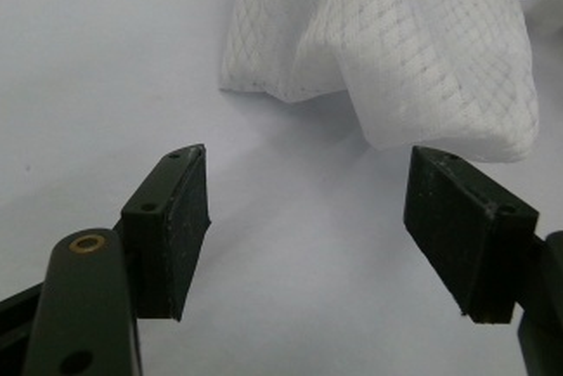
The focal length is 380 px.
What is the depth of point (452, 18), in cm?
13.7
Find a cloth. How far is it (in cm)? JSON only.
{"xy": [399, 32], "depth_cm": 12.0}
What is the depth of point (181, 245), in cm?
8.1
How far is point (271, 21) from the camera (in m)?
0.152
